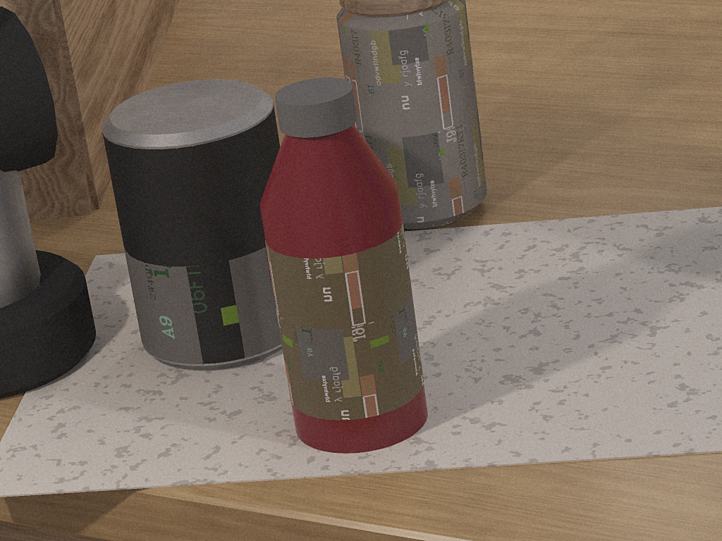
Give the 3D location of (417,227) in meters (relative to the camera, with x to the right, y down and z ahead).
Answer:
(0.027, -0.021, 1.079)

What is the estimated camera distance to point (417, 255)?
1053mm

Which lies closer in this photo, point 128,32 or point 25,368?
point 25,368

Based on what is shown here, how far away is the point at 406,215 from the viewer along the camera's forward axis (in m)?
1.073

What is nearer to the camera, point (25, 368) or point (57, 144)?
point (25, 368)

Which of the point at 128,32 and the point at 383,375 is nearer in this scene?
the point at 383,375

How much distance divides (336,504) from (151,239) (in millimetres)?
161

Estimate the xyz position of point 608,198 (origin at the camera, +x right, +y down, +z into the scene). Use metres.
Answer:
(0.121, -0.035, 1.088)

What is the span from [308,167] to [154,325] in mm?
154

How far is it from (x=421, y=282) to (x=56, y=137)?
184 millimetres

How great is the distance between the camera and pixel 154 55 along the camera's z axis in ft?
4.509

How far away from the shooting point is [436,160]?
106.2 cm

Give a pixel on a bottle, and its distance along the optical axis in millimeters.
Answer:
[340, 277], 852 millimeters

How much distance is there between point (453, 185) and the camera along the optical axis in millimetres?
1069

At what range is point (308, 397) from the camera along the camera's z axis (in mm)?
880

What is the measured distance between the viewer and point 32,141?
95.0cm

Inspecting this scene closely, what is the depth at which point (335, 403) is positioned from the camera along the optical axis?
0.875 meters

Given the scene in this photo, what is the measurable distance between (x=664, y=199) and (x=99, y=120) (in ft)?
1.015
